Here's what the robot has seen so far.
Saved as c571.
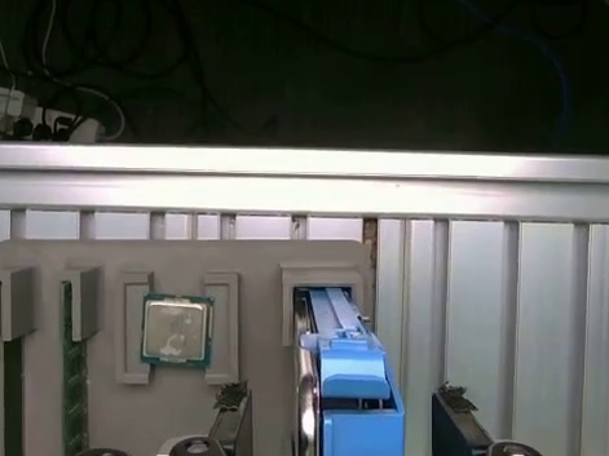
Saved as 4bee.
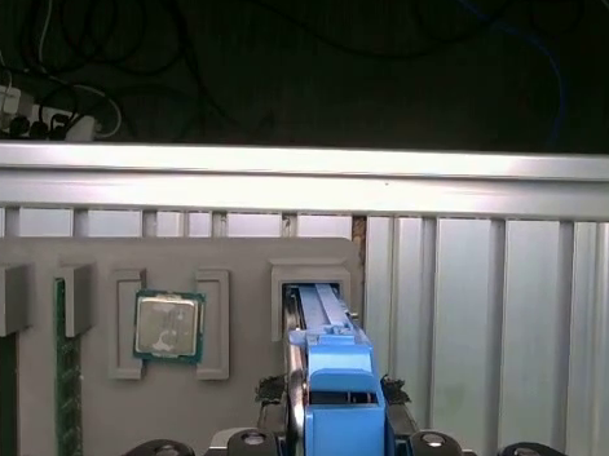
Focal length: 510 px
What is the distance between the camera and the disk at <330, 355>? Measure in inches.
5.6 in
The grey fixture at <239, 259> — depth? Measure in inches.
11.2 in
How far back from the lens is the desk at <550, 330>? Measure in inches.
11.8 in
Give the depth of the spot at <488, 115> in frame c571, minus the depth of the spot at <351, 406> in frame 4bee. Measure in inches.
38.4 in
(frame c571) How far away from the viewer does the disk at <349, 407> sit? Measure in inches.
5.2 in
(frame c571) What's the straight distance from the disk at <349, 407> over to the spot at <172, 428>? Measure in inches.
7.3 in
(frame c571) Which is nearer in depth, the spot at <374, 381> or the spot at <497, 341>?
The spot at <374, 381>
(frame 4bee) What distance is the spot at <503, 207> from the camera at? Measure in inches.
11.6 in
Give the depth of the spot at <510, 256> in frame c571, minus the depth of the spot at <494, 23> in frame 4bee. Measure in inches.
-31.8 in
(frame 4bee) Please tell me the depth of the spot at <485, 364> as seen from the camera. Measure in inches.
11.8 in
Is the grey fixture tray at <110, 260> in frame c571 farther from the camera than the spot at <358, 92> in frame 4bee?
No
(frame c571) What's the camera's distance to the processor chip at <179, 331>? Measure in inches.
10.5 in
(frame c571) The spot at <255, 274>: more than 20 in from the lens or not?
No
